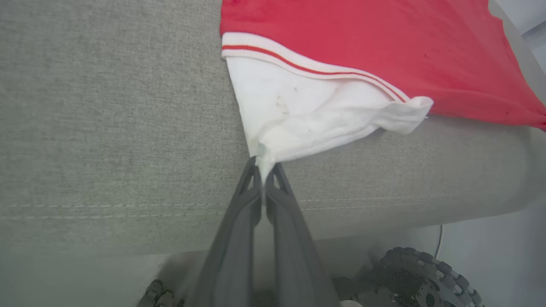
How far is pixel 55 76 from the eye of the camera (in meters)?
0.11

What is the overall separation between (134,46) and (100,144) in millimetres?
65

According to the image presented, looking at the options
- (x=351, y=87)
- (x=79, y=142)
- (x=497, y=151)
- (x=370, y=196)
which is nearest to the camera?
(x=79, y=142)

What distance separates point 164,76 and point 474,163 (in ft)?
1.10

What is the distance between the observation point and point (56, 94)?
11.3 cm

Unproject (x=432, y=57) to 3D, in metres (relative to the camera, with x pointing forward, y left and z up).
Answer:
(0.213, -0.169, 0.094)

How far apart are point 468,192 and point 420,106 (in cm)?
16.1

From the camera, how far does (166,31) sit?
13.8 cm

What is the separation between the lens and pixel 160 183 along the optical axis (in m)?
0.14

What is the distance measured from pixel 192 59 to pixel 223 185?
3.52 inches

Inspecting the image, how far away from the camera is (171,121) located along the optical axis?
5.19 inches

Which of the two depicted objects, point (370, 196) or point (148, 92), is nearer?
point (148, 92)

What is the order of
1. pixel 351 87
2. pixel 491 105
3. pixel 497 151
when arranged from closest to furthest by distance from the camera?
1. pixel 351 87
2. pixel 491 105
3. pixel 497 151

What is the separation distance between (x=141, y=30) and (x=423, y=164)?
10.46 inches

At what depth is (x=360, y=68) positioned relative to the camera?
0.575 feet

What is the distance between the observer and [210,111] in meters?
0.14

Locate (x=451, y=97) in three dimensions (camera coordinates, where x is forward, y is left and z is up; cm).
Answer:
(20.1, -17.9, 4.9)

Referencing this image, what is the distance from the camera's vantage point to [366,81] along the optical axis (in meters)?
0.16

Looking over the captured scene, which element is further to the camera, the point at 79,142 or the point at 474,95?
the point at 474,95

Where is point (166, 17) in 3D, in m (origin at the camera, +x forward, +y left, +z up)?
(0.139, 0.073, 0.088)

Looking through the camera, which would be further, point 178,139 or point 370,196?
point 370,196

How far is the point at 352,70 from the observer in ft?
0.54

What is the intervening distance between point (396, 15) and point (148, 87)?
0.23 metres
